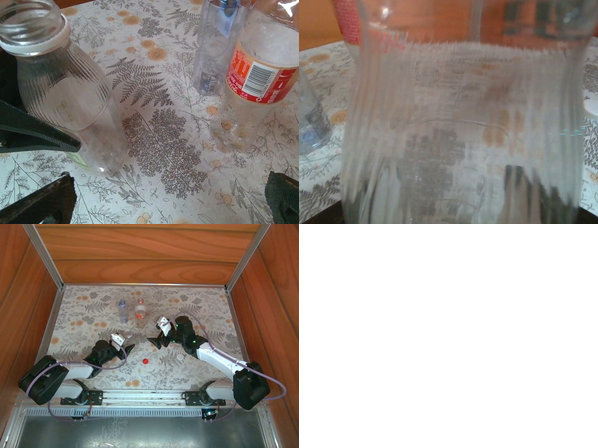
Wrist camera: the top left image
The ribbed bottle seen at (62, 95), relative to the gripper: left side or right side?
left
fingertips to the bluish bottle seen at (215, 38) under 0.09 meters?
no
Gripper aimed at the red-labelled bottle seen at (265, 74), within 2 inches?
no
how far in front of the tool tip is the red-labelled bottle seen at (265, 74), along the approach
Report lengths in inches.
3.5 inches
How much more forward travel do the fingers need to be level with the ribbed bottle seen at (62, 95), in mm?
77 millimeters
